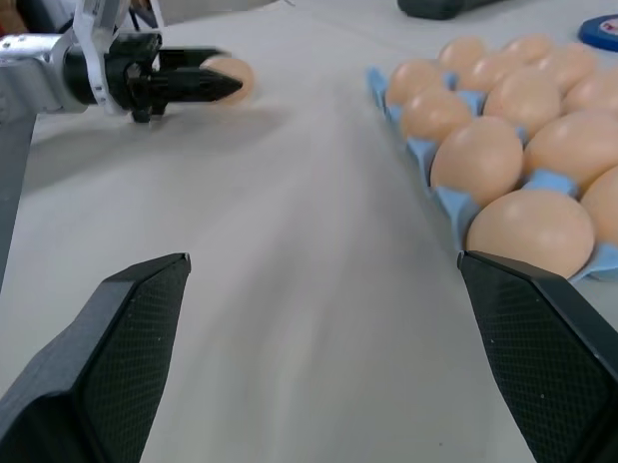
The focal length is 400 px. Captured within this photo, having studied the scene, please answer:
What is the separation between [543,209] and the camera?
0.160 metres

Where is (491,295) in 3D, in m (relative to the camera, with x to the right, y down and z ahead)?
(0.041, 0.014, 0.088)

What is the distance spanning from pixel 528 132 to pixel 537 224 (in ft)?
0.317

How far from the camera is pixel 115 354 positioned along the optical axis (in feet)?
0.205

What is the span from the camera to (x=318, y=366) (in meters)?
0.157

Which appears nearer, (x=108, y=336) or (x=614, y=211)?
(x=108, y=336)

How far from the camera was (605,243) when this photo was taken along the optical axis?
15.8 centimetres

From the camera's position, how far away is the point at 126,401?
6.5 cm

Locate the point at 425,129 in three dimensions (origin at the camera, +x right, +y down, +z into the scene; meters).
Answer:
(0.068, -0.060, 0.230)

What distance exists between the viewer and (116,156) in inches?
12.85

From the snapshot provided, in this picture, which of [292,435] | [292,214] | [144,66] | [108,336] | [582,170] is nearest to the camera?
[108,336]

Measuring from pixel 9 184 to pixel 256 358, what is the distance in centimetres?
25.8

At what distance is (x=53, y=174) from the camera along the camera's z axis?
0.315m

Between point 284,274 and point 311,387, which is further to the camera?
point 284,274

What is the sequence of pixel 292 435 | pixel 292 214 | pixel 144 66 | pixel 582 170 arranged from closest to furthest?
pixel 292 435
pixel 582 170
pixel 292 214
pixel 144 66

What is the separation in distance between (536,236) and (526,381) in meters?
0.099

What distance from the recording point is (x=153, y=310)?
0.257 ft

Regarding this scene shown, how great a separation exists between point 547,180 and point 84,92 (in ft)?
1.125

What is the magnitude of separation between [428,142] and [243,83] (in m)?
0.180

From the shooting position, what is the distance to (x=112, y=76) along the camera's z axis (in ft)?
1.022

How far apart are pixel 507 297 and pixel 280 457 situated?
0.095 m

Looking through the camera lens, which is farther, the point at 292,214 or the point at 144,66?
the point at 144,66

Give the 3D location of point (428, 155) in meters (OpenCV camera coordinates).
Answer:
(0.067, -0.043, 0.221)
